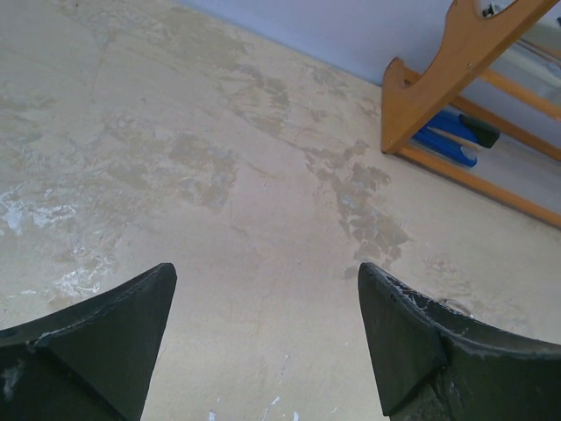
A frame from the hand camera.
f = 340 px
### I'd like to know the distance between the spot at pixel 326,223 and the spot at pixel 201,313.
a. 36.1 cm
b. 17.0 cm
b. 17.0 cm

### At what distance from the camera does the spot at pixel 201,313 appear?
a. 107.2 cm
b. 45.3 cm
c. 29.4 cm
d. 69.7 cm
c. 29.4 cm

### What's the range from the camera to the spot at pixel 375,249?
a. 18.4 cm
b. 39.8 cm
b. 39.8 cm

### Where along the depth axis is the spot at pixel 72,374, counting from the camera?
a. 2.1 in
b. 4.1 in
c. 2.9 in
c. 2.9 in

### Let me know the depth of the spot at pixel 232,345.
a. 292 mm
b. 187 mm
a. 292 mm

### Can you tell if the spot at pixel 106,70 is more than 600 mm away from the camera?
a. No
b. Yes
a. No

